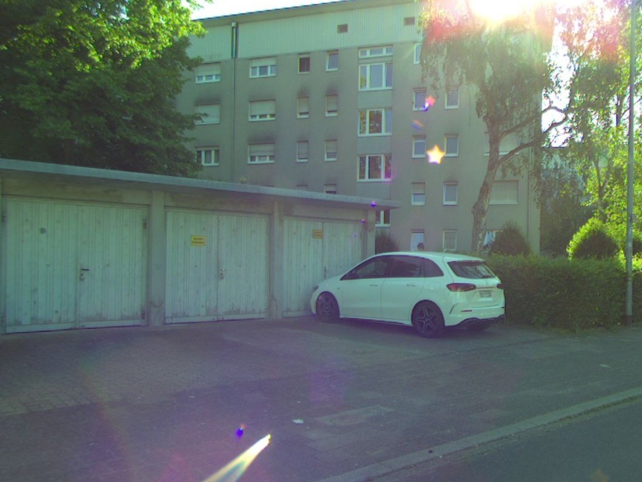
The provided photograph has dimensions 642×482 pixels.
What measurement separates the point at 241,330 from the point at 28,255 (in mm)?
3877

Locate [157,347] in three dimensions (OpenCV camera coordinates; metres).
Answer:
(-2.55, 1.59, 9.38)

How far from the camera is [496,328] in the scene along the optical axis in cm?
1205

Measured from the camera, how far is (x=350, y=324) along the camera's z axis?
40.5 feet

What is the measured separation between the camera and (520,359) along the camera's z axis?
888cm

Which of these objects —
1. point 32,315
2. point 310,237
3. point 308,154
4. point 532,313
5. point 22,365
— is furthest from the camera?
point 308,154

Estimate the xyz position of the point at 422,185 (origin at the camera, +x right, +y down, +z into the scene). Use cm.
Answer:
(592, -312, 3516)

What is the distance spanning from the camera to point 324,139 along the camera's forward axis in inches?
1462

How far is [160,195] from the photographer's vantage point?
11774 mm

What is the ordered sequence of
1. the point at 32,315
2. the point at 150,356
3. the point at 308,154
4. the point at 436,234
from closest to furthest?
the point at 150,356 < the point at 32,315 < the point at 436,234 < the point at 308,154

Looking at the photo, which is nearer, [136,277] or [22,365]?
[22,365]

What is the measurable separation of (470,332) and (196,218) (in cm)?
590

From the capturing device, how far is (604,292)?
1261 cm

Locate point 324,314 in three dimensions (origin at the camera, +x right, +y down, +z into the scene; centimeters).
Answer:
(7, 153, 1305)

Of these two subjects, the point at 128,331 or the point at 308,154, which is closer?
the point at 128,331

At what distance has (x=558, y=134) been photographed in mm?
16456

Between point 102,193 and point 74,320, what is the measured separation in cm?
225

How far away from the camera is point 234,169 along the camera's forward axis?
39124mm

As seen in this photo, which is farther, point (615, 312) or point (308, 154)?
point (308, 154)

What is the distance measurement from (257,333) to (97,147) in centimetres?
1636

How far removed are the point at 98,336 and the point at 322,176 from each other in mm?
27741

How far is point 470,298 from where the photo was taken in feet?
35.0

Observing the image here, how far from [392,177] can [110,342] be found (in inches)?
1085
